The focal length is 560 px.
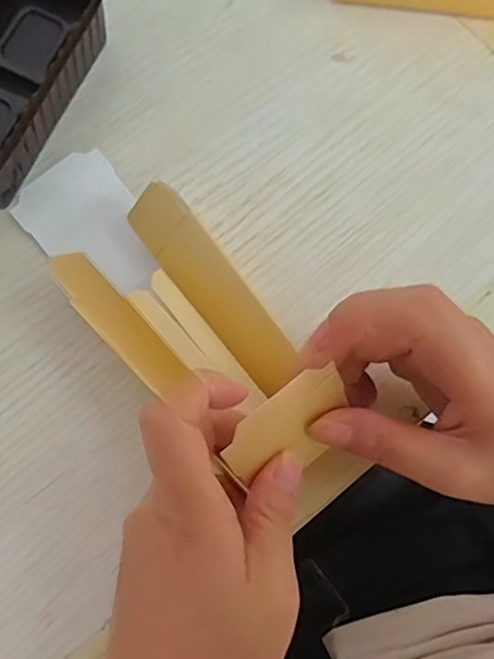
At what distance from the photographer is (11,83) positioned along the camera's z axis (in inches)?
10.91

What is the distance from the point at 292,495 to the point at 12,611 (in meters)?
0.13

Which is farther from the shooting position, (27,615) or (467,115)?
(467,115)

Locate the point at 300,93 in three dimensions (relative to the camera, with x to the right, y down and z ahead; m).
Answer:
(0.026, -0.117, 0.304)

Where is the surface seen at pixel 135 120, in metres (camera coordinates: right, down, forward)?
(-0.057, -0.104, 0.296)

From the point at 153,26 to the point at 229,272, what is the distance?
0.15m

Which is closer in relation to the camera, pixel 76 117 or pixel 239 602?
pixel 239 602

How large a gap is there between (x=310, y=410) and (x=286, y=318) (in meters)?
0.07

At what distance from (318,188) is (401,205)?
4.1cm

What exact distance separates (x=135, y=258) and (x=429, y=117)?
0.17 metres

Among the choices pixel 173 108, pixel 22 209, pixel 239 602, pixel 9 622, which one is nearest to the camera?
pixel 239 602

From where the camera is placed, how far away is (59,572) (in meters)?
0.23

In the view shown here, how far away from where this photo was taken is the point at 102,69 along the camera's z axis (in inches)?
11.86

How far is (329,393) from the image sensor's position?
210 mm

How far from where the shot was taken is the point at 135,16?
1.016 feet

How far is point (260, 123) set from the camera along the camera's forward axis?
297mm

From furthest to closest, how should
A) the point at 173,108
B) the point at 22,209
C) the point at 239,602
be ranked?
1. the point at 173,108
2. the point at 22,209
3. the point at 239,602

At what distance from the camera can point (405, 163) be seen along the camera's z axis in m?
0.30

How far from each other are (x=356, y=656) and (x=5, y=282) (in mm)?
285

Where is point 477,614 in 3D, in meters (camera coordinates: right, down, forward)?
(0.141, 0.175, 0.337)

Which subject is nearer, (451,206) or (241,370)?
(241,370)

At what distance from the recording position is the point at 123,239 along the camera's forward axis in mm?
269

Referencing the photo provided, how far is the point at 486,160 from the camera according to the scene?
0.988 ft
